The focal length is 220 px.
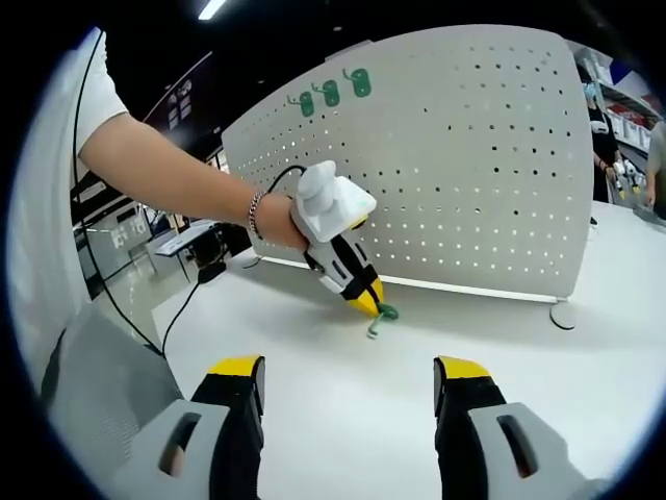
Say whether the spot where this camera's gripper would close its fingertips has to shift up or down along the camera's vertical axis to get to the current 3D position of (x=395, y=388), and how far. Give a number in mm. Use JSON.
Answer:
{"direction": "down", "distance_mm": 78}

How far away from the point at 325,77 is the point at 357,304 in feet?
1.10

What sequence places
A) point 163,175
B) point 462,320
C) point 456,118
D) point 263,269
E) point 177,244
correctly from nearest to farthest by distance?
1. point 163,175
2. point 456,118
3. point 462,320
4. point 263,269
5. point 177,244

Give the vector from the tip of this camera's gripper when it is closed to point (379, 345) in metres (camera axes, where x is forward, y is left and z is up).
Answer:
(0.122, -0.030, -0.052)

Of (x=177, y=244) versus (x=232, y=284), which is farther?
(x=177, y=244)

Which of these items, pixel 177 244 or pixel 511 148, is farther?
pixel 177 244

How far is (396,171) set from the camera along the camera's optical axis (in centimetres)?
27.5

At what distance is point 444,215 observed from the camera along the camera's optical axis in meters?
0.27

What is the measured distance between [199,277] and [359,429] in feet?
1.95

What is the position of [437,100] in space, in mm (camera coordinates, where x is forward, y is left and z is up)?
(196, -109, 185)

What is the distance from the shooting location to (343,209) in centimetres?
21.0

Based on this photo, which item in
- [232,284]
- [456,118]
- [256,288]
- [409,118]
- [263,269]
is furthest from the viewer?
[263,269]

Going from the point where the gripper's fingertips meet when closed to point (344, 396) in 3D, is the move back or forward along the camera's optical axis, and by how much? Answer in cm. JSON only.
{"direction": "forward", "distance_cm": 6.6}

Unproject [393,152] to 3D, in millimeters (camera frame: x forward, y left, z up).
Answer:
(263, -64, 137)

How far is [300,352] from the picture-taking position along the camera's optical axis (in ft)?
0.86

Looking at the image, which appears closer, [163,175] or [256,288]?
[163,175]

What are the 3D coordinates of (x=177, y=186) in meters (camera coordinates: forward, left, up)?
(0.183, 0.187, 0.077)

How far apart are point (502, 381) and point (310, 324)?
0.26 meters

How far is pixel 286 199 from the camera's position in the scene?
0.840ft

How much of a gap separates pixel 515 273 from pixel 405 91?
28.0cm

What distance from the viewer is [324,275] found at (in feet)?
0.84

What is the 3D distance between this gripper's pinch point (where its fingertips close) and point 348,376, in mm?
117

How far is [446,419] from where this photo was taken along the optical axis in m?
0.06

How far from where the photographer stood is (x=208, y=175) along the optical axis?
20.7 cm

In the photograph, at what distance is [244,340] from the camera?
29.8 cm

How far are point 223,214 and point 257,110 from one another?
0.887 feet

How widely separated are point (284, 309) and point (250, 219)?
0.17 metres
